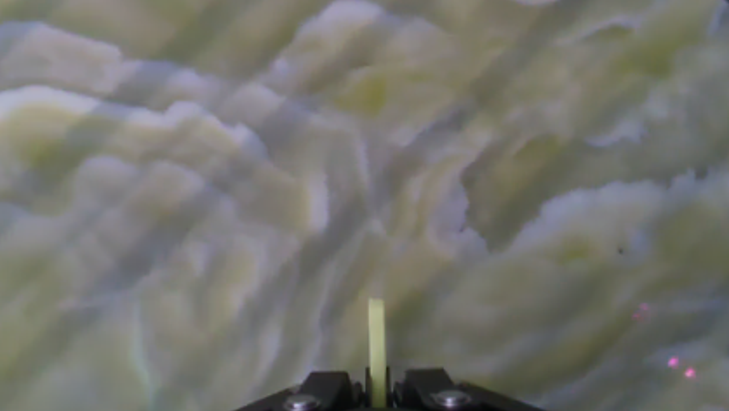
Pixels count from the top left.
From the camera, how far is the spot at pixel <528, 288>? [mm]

Somewhere near 277 millimeters.

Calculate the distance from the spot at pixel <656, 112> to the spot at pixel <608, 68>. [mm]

roughly 24 millimeters

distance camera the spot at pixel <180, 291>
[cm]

It's roughly 26.2 centimeters from the lens.

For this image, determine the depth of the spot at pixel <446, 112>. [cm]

26.8 centimeters from the camera.

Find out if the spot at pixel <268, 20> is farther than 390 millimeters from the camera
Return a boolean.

False

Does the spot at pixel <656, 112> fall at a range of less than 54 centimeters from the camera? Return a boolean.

True

